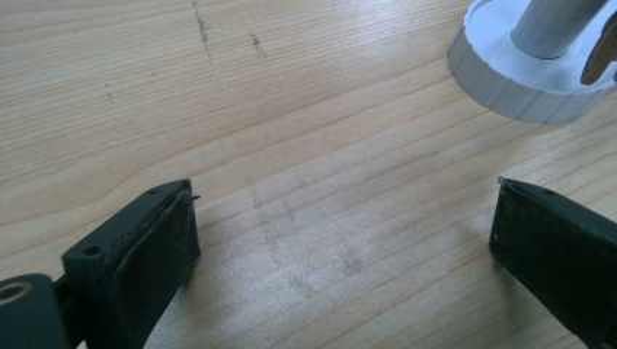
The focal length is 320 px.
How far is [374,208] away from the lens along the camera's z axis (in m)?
0.102

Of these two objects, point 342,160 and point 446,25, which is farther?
point 446,25

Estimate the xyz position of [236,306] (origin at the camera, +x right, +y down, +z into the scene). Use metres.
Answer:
(-0.020, 0.037, 0.089)

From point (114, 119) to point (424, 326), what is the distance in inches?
4.98

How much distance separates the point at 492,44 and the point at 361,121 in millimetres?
57

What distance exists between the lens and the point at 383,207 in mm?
102

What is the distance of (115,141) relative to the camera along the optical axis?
0.114m

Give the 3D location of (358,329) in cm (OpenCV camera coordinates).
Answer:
(1.4, 4.2, 8.6)

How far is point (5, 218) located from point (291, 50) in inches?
4.63

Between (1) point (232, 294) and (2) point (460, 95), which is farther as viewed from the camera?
(2) point (460, 95)

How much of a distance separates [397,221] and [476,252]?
2.5 centimetres

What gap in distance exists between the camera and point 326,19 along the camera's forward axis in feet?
0.470

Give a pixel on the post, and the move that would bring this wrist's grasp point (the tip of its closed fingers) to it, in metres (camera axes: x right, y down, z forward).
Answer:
(556, 25), offset (0.073, -0.057, -0.010)

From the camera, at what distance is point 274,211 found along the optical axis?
10.2 centimetres

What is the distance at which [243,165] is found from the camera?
0.360 ft

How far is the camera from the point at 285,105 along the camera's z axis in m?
0.121

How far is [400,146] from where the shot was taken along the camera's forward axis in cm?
11.2

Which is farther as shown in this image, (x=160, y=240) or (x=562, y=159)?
(x=562, y=159)
